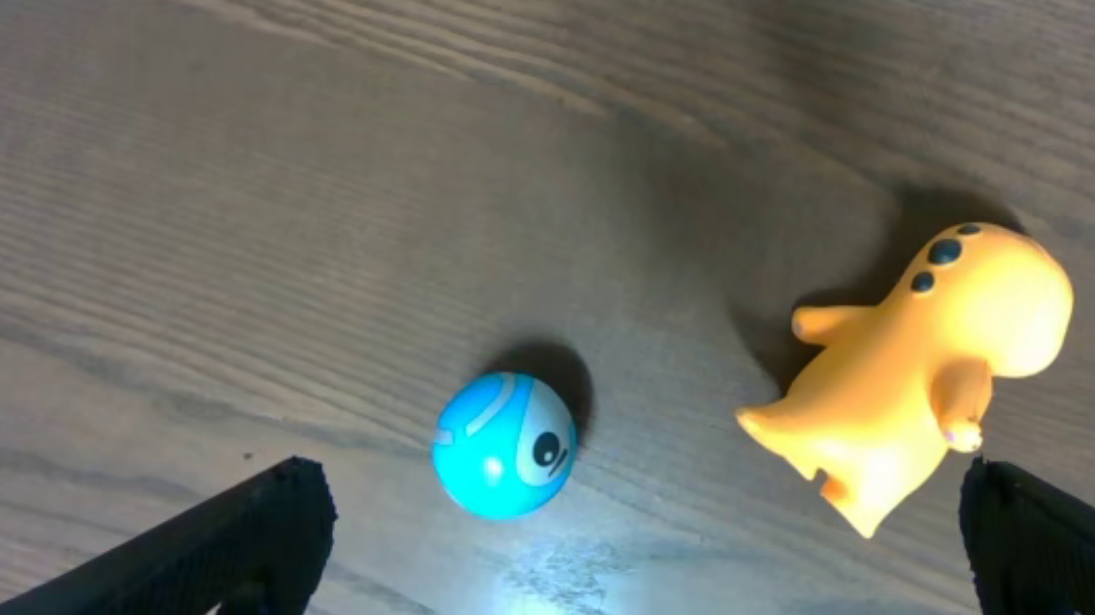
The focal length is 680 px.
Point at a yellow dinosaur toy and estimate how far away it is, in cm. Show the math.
Pixel: (886, 402)
Endpoints: (802, 475), (1015, 234)
Size in pixels = √((1015 − 802)² + (475 − 234)²) = 322 px
True size ≈ 12.9 cm
Depth = focal length × true size / size in pixels = 680 × 12.9 / 322 = 27.2 cm
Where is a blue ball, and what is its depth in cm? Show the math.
Pixel: (505, 433)
Endpoints: (445, 489), (562, 402)
Size in pixels = √((562 − 445)² + (489 − 402)²) = 146 px
True size ≈ 5.7 cm
Depth = focal length × true size / size in pixels = 680 × 5.7 / 146 = 26.5 cm
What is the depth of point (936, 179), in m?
0.33
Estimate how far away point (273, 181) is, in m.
0.34
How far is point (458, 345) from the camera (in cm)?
32.6
